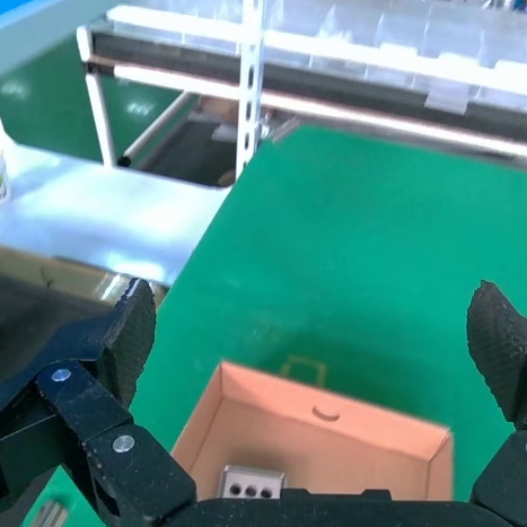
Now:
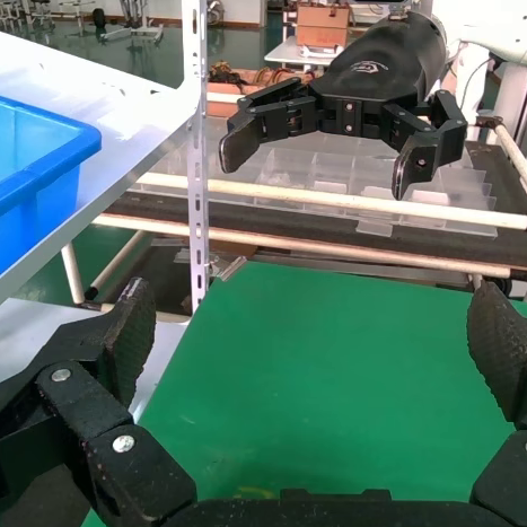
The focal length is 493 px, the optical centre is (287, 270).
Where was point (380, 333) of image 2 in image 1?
[451, 212]
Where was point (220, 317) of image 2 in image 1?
[268, 183]
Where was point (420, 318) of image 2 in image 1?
[497, 201]
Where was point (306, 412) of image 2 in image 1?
[365, 287]
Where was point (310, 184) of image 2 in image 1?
[377, 45]
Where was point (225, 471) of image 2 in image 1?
[272, 339]
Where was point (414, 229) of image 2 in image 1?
[492, 109]
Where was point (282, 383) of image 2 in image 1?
[339, 254]
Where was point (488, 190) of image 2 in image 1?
out of view
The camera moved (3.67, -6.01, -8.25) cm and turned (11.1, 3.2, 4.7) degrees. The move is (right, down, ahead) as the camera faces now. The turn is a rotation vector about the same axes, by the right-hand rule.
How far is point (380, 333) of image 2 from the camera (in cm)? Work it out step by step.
Same point in image 1: (451, 212)
Lens distortion: small
Without the rotation = (451, 212) rotated by (-11.1, -3.2, -4.7) degrees = (419, 296)
Parallax in x = 419 - 380 = 39 px
Pixels from centre = 419 - 287 = 132 px
Depth = (focal length * move right - pixels from centre * move ahead) / parallax = (493 * 3.67 - 132 * (-8.25)) / 39 = (1809.31 - (-1089)) / 39 = 2898.31 / 39 = 74.3 cm
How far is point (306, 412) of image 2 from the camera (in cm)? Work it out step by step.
Same point in image 1: (365, 287)
Lens distortion: small
Without the rotation = (365, 287) rotated by (-11.1, -3.2, -4.7) degrees = (344, 378)
Parallax in x = 344 - 306 = 38 px
Pixels from centre = 344 - 287 = 57 px
Depth = (focal length * move right - pixels from centre * move ahead) / parallax = (493 * 3.67 - 57 * (-8.25)) / 38 = (1809.31 - (-470.25)) / 38 = 2279.56 / 38 = 60.0 cm
